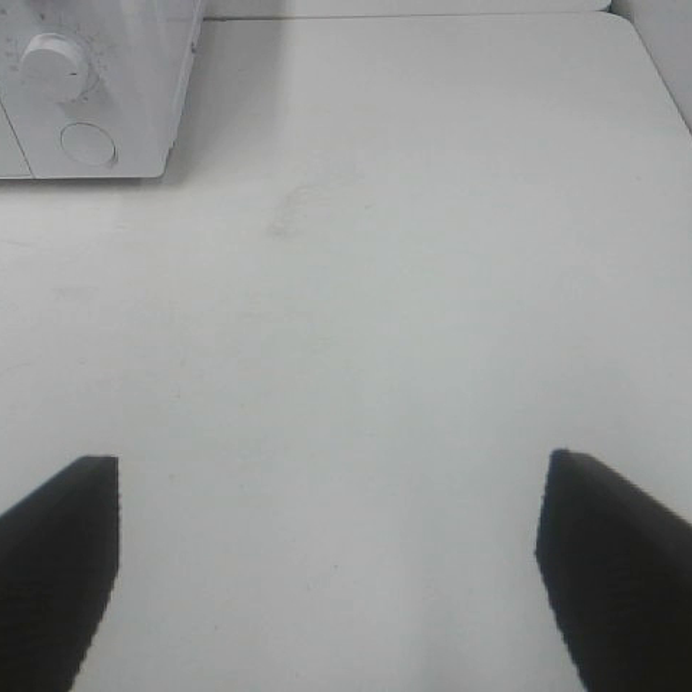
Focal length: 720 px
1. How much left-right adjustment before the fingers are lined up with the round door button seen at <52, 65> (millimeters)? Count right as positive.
-157
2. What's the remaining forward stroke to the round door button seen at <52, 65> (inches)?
14.0
